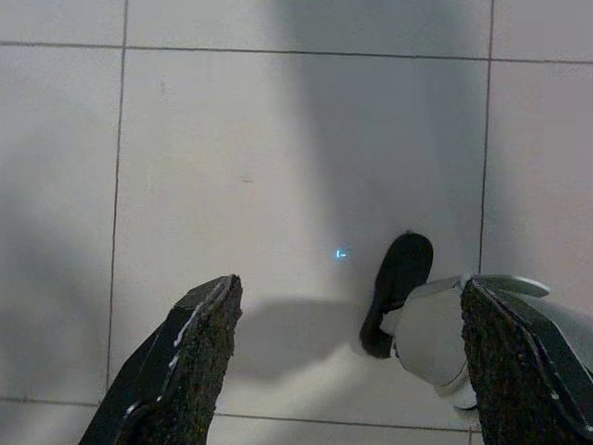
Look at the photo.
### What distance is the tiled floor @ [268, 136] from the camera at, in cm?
63.9 centimeters.

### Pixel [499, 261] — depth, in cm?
61.8 centimeters.

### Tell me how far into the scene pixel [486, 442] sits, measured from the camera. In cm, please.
9.4 centimeters.

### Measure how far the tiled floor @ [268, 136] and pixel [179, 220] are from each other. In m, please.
0.194 meters.

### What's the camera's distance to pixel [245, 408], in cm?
61.7 centimeters.

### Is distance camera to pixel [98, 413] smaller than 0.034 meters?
No.

